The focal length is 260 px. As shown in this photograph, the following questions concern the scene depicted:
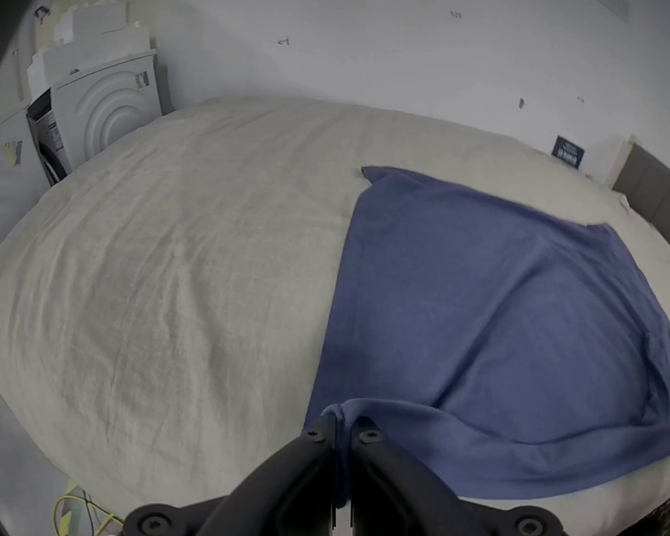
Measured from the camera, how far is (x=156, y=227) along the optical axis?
290mm

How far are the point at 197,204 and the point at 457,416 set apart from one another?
0.375 meters

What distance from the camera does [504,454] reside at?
13.3cm

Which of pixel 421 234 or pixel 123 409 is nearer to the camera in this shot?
pixel 123 409

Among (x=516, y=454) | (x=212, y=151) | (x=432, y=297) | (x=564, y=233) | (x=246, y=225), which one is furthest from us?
(x=212, y=151)

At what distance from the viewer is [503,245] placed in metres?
0.300

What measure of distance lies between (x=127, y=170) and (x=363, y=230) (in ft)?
1.711

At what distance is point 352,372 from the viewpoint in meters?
0.179

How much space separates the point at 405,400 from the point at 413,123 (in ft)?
2.608

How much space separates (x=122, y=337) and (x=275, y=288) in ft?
0.500

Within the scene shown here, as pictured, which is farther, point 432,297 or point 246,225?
point 246,225

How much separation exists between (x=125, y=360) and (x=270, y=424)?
0.140m

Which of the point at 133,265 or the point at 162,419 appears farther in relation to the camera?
the point at 133,265

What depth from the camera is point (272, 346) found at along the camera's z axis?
0.191 m

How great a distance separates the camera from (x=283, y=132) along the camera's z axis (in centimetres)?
53.6

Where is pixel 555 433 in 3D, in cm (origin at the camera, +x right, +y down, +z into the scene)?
(18.7, 13.3, 13.8)

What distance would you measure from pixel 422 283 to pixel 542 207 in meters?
0.381

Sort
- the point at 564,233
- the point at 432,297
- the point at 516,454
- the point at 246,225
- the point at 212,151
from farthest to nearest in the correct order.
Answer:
1. the point at 212,151
2. the point at 564,233
3. the point at 246,225
4. the point at 432,297
5. the point at 516,454

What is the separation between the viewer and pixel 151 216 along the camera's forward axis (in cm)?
30.7

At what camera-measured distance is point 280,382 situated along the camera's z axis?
0.562 feet

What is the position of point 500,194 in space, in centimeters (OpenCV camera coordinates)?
(29.3, -14.1, 40.5)

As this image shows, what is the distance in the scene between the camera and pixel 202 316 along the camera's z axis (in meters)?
0.204

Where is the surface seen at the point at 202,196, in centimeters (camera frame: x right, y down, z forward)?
(-18.4, -10.4, 33.6)
